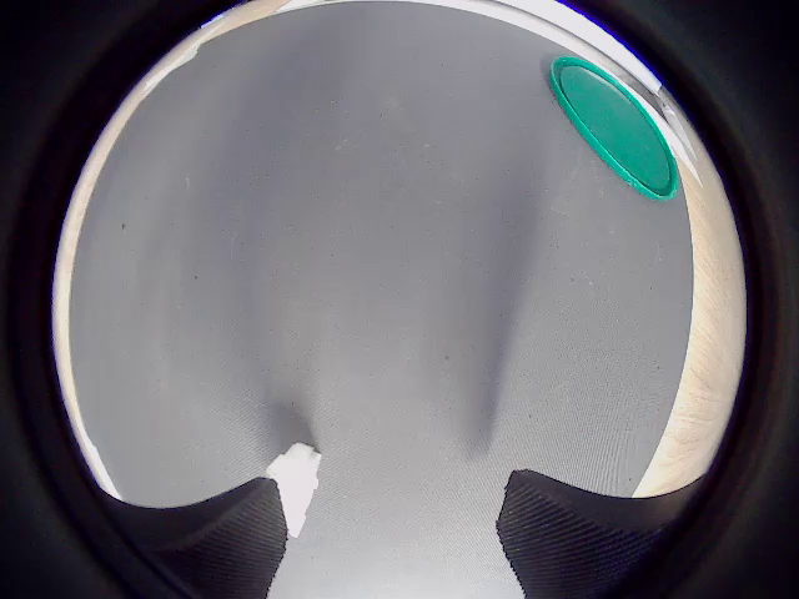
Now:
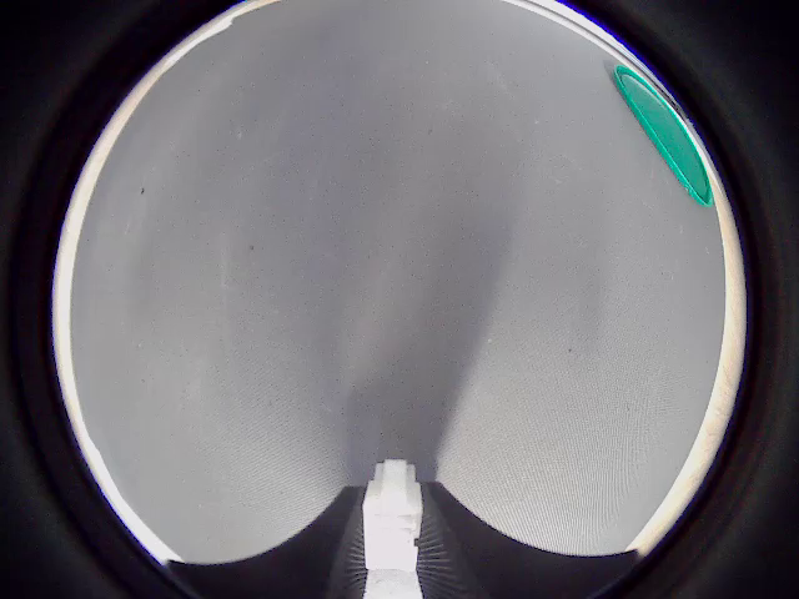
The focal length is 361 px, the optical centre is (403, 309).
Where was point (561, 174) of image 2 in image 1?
[446, 193]
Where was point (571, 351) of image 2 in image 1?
[450, 358]
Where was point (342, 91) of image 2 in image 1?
[263, 138]
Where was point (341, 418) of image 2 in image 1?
[261, 407]
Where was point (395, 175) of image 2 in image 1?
[294, 213]
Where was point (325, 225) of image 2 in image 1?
[244, 258]
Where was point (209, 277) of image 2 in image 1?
[171, 299]
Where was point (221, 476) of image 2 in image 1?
[186, 455]
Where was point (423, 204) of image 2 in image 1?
[315, 236]
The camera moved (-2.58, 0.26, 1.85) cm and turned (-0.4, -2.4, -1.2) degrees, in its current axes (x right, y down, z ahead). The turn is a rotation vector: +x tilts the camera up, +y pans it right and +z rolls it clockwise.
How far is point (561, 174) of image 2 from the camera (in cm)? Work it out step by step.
Match in image 1: (446, 193)
Lens distortion: too large to triangulate
Estimated depth ≈ 8.0 cm
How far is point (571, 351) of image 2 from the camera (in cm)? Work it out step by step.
Match in image 1: (450, 358)
Lens distortion: too large to triangulate
Estimated depth ≈ 8.0 cm
